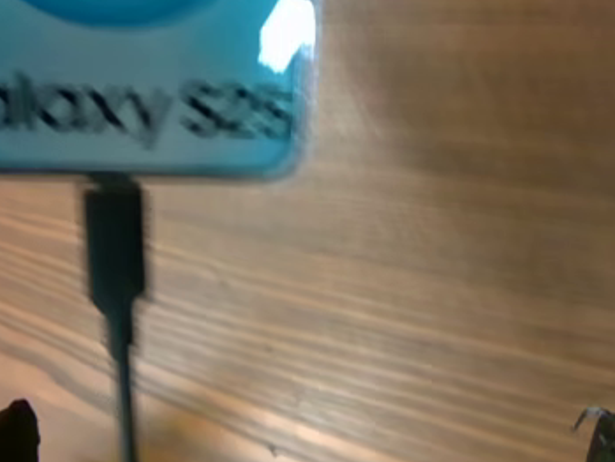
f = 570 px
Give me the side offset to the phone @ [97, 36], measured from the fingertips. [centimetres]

left by 3.5 cm

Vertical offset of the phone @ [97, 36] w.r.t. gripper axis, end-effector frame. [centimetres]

up by 6.1 cm

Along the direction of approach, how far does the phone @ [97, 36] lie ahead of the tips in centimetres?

2.4 cm

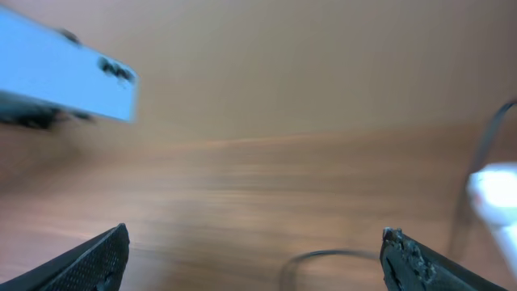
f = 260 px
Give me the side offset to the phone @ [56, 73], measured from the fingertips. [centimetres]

left by 18.9 cm

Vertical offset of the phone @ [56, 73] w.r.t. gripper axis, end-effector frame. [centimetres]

up by 3.1 cm

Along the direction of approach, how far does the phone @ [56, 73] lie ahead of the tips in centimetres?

17.8 cm

